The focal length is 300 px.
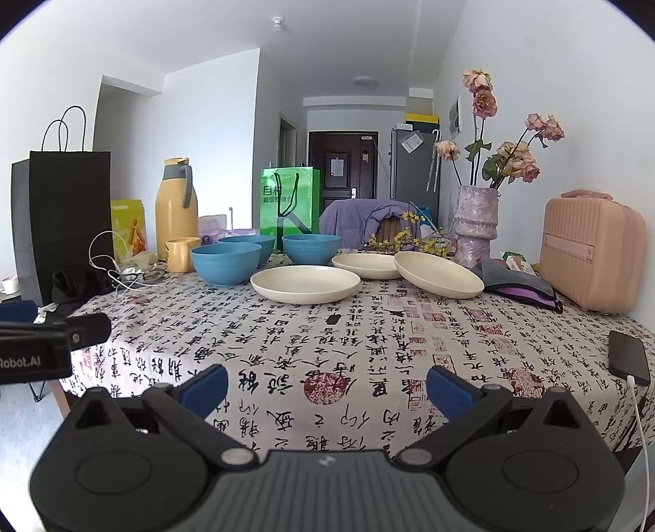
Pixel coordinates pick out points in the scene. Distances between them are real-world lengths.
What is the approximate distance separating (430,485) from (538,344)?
395 millimetres

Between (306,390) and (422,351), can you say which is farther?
(422,351)

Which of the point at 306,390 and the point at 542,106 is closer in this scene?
the point at 306,390

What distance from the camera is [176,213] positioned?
2.531 feet

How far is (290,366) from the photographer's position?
0.994 ft

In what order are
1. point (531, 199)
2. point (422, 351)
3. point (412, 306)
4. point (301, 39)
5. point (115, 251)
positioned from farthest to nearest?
point (301, 39), point (531, 199), point (115, 251), point (412, 306), point (422, 351)

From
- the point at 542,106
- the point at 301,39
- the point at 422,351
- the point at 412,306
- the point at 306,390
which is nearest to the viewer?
the point at 306,390

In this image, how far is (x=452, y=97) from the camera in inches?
85.00

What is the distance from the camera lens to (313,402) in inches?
10.60

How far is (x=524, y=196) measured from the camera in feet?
3.494

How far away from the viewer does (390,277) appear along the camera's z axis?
625mm

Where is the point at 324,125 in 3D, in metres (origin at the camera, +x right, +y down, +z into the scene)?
(-0.062, -2.884, 4.584)

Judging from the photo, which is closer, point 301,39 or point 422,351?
point 422,351

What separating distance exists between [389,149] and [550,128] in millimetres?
4392

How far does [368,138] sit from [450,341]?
504.6cm

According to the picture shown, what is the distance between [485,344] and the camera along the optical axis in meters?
0.348

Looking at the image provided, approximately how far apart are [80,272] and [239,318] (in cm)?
39.2

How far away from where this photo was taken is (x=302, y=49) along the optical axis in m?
2.506

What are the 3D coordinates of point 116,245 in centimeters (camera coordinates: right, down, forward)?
(-56.5, -13.5, 66.3)

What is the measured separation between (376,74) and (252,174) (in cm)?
210.8

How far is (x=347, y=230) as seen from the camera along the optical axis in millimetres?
1500

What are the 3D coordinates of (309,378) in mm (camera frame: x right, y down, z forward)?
(-18, 79, 283)

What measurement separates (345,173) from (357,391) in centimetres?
507.3
